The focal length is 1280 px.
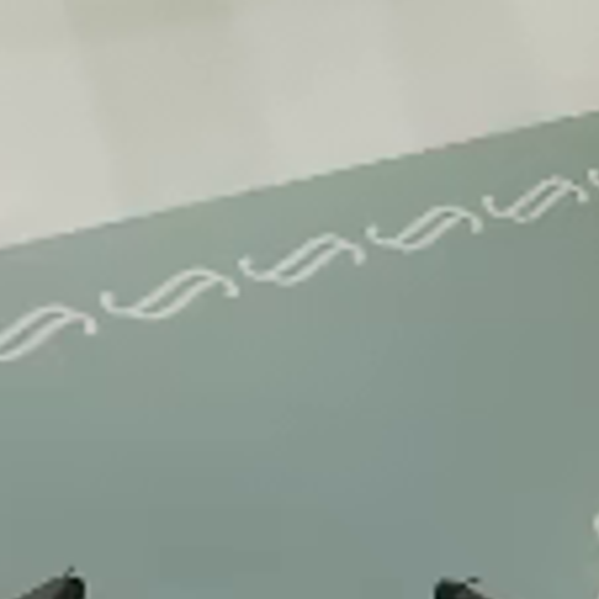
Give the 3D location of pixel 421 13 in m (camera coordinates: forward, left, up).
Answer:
(0.325, -0.030, 0.071)

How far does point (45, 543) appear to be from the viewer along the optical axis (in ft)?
0.886

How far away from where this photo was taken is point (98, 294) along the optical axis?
28.1 centimetres

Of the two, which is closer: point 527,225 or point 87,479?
point 87,479

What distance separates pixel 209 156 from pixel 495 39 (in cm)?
8.7

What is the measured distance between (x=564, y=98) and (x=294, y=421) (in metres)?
0.116

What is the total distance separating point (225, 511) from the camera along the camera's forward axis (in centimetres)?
28.9

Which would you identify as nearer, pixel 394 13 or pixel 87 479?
pixel 87 479

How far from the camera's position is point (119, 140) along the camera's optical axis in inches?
11.29

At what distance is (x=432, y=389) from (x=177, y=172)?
3.26 inches

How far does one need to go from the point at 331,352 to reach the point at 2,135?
0.297 ft

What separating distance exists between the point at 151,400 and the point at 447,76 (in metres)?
0.113

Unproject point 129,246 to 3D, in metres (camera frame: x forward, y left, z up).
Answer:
(0.286, 0.038, 0.012)

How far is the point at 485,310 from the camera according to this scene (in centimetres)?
32.6

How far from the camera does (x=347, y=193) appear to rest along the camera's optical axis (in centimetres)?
31.1

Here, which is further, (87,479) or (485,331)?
(485,331)

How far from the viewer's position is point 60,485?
273 mm

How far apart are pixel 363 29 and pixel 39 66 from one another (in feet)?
0.268

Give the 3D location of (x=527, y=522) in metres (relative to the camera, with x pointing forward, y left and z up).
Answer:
(0.326, -0.059, -0.057)

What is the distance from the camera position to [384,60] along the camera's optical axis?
0.319 m

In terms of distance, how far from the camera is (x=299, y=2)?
310mm
